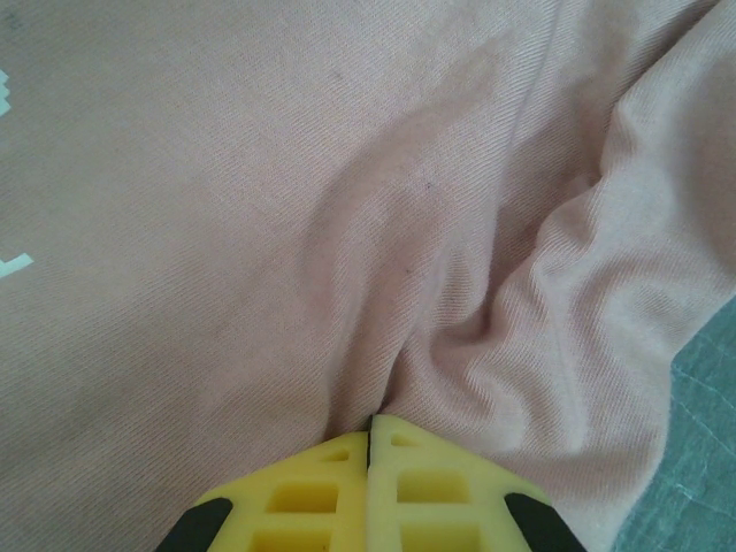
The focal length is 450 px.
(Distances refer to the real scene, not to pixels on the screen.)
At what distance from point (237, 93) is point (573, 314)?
0.282 feet

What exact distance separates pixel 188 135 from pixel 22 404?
57mm

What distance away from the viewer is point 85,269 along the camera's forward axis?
0.082m

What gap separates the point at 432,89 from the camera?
0.099 m

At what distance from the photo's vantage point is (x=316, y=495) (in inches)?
2.63

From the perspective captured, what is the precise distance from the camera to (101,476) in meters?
0.080

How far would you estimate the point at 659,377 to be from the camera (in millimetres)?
105

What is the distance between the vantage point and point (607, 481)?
97mm

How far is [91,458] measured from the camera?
8.0 cm

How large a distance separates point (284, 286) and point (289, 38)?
5.2 centimetres

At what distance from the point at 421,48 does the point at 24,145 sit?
3.21 inches

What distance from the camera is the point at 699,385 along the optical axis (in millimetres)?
115

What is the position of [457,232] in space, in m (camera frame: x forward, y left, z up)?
(0.094, -0.020, 0.009)

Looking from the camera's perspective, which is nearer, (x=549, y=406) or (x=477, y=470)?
(x=477, y=470)

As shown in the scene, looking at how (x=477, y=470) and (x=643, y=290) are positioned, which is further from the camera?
(x=643, y=290)

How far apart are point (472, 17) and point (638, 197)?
0.187 ft

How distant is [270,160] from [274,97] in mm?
13

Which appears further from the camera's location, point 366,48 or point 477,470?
point 366,48

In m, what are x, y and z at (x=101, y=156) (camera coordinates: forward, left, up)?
(0.085, 0.049, 0.023)

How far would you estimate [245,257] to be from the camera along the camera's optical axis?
0.291 ft

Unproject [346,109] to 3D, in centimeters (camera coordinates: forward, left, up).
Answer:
(9.5, 0.3, 3.5)
